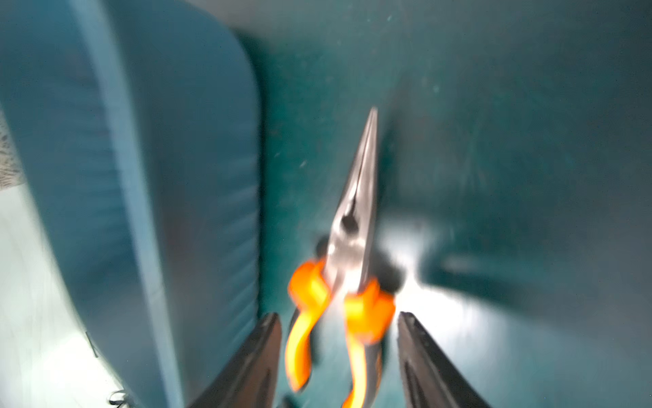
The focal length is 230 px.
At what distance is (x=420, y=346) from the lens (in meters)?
0.069

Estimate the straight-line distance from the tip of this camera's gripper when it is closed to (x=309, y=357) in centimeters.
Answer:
8.2

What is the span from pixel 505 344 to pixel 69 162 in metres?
0.280

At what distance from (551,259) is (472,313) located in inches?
1.42

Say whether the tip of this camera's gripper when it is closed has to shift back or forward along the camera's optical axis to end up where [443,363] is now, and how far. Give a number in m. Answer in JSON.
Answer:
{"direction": "back", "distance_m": 0.033}

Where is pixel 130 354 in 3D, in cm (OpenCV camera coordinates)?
(-16.1, 11.5, 18.1)

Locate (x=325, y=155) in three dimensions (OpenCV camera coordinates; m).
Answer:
(-0.004, -0.020, 0.115)

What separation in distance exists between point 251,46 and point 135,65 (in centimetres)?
6.9

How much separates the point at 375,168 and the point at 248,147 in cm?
6.9

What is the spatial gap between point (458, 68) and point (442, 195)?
0.143 ft

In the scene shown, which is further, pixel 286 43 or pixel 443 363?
pixel 286 43

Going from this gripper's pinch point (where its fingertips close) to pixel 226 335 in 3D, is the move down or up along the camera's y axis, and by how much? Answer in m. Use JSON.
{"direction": "down", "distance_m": 0.026}

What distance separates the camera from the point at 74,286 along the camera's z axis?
0.181 metres

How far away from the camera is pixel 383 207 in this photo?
0.351ft

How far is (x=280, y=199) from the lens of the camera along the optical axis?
0.137m

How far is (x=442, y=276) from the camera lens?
0.101 m

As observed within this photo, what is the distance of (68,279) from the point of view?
17.8cm

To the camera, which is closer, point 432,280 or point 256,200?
point 432,280

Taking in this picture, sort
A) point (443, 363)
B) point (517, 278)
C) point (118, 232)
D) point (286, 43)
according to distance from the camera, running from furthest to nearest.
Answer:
point (118, 232)
point (286, 43)
point (517, 278)
point (443, 363)

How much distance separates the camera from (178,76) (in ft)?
0.253

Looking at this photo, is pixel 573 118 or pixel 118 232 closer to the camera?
pixel 573 118

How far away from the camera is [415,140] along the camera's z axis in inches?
3.68

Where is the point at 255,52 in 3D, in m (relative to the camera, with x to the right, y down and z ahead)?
(-0.041, -0.072, 0.121)

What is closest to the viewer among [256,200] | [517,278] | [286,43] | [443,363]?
[443,363]

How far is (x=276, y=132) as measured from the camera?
0.126 m

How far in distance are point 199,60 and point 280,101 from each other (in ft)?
0.138

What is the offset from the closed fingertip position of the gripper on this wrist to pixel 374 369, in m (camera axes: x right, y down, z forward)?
(0.020, 0.029, 0.019)
